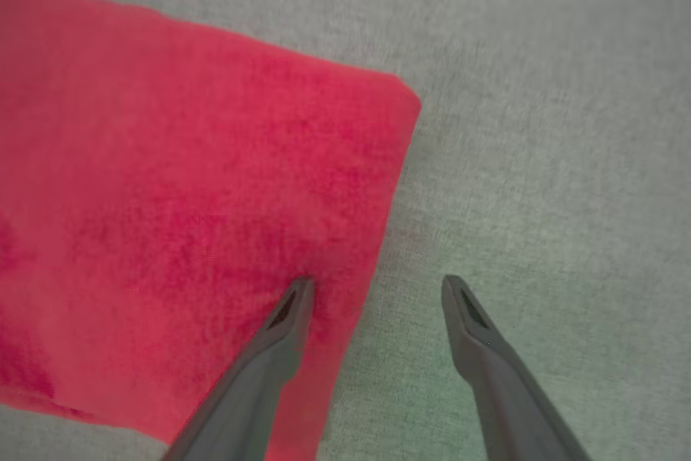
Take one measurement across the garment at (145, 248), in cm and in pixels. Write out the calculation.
Actual size: about 14.3 cm
Edge pixels: (105, 423), (197, 25)
Size in the image = sqrt((197 - 105)^2 + (423 - 25)^2) = 408 px
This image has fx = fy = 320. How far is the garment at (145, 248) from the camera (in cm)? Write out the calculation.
Depth = focal length * actual size / size in the image = 320 * 14.3 / 408 = 11.2 cm
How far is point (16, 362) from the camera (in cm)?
10.4
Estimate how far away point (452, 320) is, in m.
0.094
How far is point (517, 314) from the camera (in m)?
0.122
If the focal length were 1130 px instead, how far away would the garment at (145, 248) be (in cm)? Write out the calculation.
Depth = focal length * actual size / size in the image = 1130 * 14.3 / 408 = 39.6 cm
